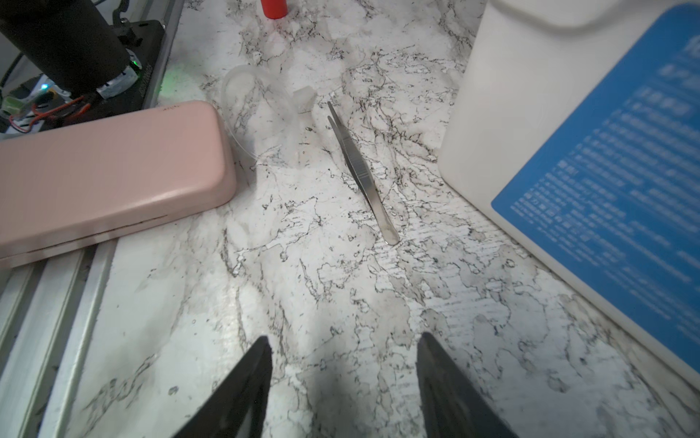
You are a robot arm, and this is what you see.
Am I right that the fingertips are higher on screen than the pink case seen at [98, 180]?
No.
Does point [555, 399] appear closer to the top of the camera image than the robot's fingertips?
No.
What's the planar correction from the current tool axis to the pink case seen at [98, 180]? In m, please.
Shift 0.140 m to the left and 0.037 m up.
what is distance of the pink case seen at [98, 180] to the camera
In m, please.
0.144 m or so.
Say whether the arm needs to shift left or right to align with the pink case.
Hmm, left.
